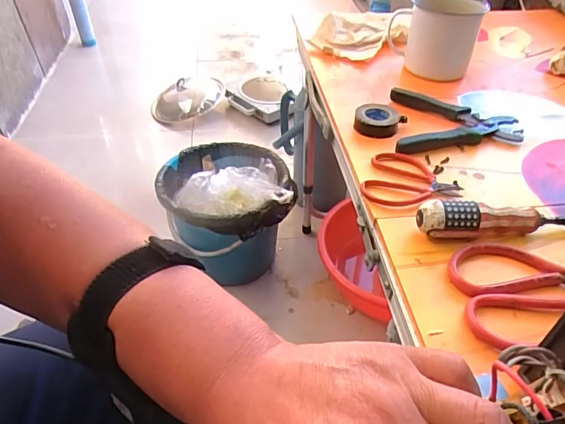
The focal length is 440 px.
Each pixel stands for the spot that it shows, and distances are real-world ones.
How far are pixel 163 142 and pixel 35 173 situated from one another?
4.838ft

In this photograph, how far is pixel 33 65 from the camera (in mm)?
1777

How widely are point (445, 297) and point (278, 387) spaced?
0.215 m

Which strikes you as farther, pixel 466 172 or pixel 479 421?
pixel 466 172

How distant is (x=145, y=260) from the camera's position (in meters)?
0.242

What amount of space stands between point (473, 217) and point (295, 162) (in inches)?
35.45

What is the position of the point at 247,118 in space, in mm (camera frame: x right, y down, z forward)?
(-120, -330, 1594)

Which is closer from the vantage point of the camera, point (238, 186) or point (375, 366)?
point (375, 366)

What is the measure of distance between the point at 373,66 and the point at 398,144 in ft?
0.817

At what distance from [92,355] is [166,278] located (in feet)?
0.186

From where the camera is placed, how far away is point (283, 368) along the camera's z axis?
0.199m

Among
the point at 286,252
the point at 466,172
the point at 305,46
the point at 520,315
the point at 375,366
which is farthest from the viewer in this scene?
the point at 286,252

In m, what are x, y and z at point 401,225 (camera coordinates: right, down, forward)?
(0.115, 0.013, 0.417)

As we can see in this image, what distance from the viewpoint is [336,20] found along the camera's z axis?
2.326 ft

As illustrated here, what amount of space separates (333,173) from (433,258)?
33.61 inches

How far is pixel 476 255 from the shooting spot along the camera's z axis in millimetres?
379

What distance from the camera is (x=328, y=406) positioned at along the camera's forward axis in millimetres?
173

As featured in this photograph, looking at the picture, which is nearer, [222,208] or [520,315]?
[520,315]

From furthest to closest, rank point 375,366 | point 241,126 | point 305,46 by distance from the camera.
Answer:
point 241,126 → point 305,46 → point 375,366

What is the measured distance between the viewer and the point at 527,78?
65.0 cm

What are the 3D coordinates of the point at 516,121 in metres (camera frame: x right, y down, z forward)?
(0.292, -0.113, 0.536)

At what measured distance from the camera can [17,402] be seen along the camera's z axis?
371mm

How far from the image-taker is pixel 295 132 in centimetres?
111.3
